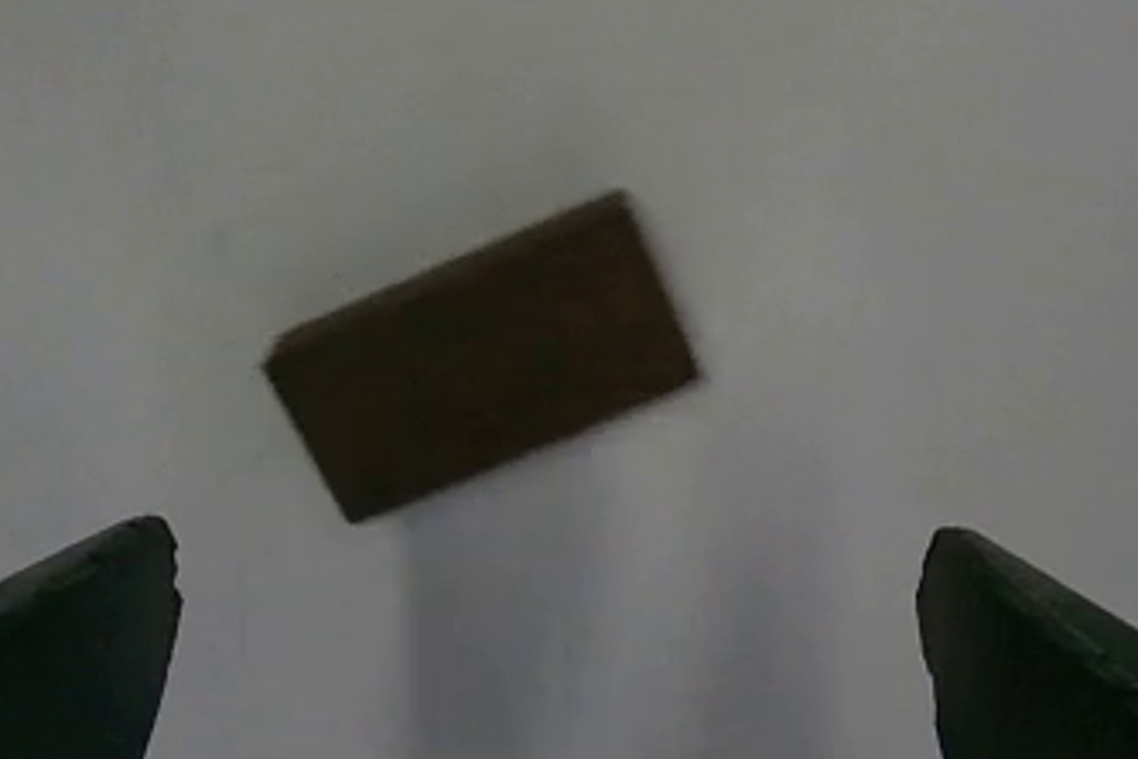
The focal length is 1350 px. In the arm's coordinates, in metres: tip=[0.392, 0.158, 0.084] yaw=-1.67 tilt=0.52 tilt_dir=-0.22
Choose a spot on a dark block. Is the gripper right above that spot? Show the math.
Dark block: at (545, 333)
Where the gripper would land: (533, 379)
Gap right in the picture ≈ 0.001 m
Gap up in the picture ≈ 0.007 m
Picture right, in the arm's axes = (cos(yaw), sin(yaw)) = (cos(-1.67), sin(-1.67)) = (-0.099, -0.995)
Picture up, in the arm's axes = (-sin(yaw), cos(yaw)) = (0.995, -0.099)
Move = gap right × picture right + gap up × picture up = 0.001 × (-0.099, -0.995) + 0.007 × (0.995, -0.099) = (0.007, -0.002) m
Goal = tip + move = (0.392, 0.158) + (0.007, -0.002) = (0.399, 0.156) m
Length of the move = √(0.007² + (-0.002)²) = 0.007 m
Lined up (within 0.02 m)? 0.007 < 0.02, so yes
